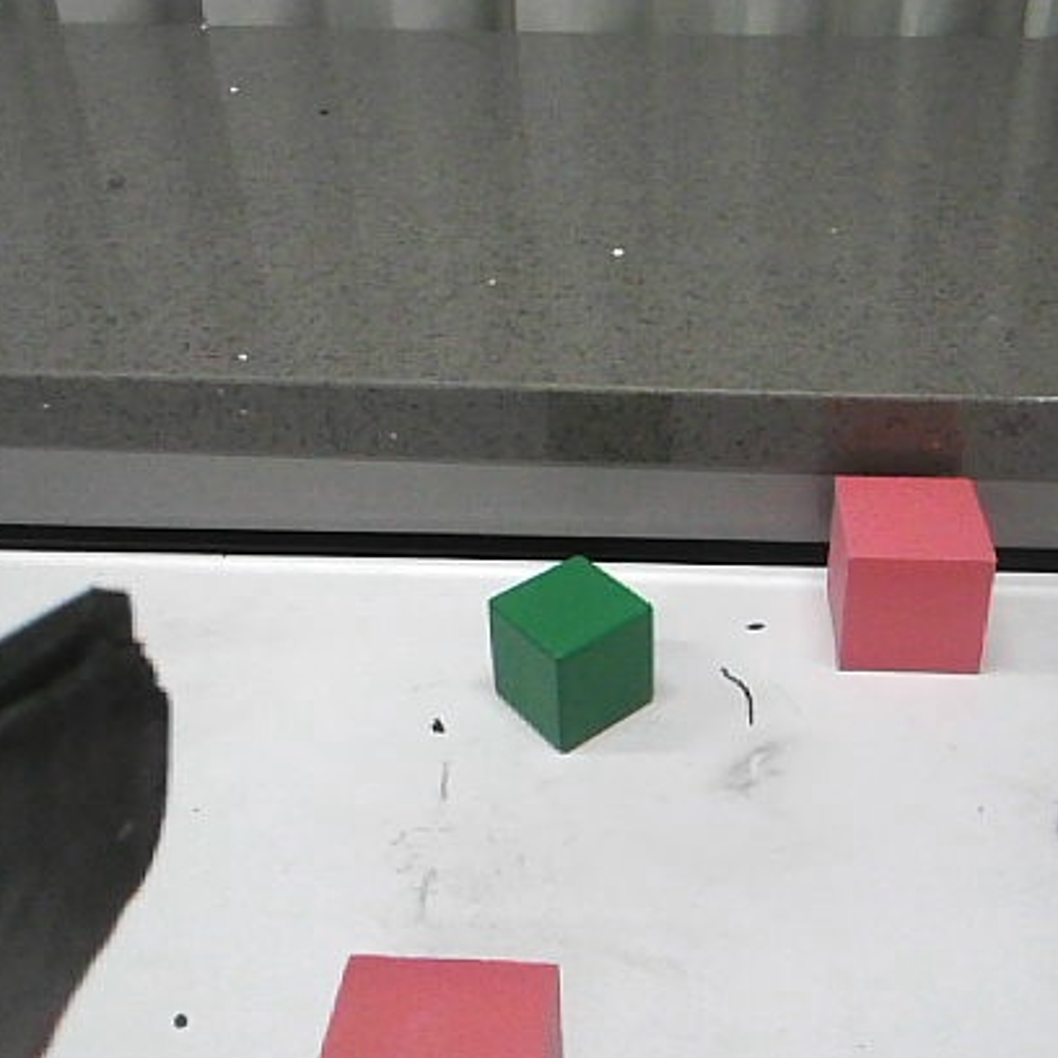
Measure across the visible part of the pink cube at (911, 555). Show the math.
Real size ≈ 8.1 cm
Edges: (907, 670), (915, 479)
Apparent size = sqrt((915 - 907)^2 + (670 - 479)^2) = 191 px
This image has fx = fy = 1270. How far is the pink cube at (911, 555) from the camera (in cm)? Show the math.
Depth = focal length * real size / apparent size = 1270 * 8.1 / 191 = 53.9 cm
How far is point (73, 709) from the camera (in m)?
0.088
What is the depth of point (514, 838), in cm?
46.3
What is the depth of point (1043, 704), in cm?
52.0
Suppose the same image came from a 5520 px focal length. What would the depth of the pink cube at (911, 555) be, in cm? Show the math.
Depth = focal length * real size / apparent size = 5520 * 8.1 / 191 = 234.1 cm
